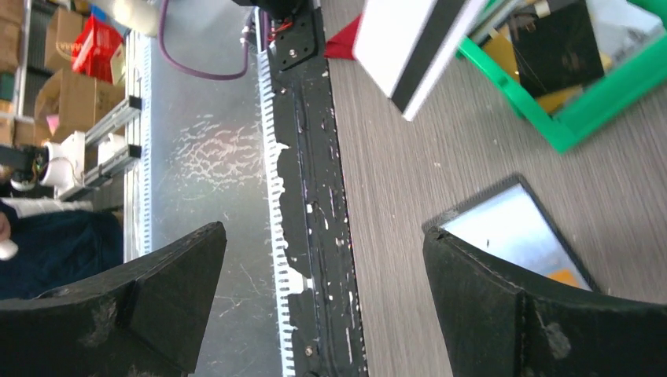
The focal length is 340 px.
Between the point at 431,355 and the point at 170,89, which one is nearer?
the point at 431,355

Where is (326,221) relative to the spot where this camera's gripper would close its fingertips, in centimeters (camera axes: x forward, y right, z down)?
(27.6, 0.0, 1.8)

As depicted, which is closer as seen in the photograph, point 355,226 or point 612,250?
point 612,250

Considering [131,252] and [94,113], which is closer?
[131,252]

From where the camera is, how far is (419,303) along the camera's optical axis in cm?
34.5

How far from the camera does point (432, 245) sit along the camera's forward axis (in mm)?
137

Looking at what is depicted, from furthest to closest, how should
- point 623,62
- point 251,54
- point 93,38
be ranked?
point 93,38
point 251,54
point 623,62

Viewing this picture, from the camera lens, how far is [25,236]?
956mm

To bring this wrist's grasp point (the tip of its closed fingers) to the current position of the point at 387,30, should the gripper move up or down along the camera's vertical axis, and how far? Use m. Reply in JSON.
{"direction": "up", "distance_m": 0.096}

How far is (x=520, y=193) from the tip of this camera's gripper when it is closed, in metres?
0.22

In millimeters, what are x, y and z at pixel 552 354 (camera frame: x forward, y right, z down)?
(65, 43, 31)

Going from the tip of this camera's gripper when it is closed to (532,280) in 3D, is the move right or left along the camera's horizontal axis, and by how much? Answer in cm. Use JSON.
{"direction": "right", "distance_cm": 5.5}

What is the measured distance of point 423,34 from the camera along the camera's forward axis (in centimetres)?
14.2

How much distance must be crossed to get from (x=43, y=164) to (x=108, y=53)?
2.66 meters

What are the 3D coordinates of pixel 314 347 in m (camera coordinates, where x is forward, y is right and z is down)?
(0.411, -0.018, 0.188)

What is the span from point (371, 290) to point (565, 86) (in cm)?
26.4

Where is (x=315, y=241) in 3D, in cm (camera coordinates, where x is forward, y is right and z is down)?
(43.1, -1.7, 6.2)

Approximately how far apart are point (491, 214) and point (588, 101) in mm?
113

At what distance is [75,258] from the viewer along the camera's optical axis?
3.254 feet

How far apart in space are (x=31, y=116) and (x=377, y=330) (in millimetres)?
3917

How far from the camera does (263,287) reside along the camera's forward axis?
0.47m

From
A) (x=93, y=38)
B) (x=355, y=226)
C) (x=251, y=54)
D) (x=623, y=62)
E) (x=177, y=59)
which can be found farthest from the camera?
(x=93, y=38)

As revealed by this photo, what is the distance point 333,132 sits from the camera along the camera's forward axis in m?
0.43

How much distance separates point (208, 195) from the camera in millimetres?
573

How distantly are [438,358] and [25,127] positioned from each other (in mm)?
3823

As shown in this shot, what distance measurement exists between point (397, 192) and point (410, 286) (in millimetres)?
101

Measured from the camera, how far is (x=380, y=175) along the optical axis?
388 millimetres
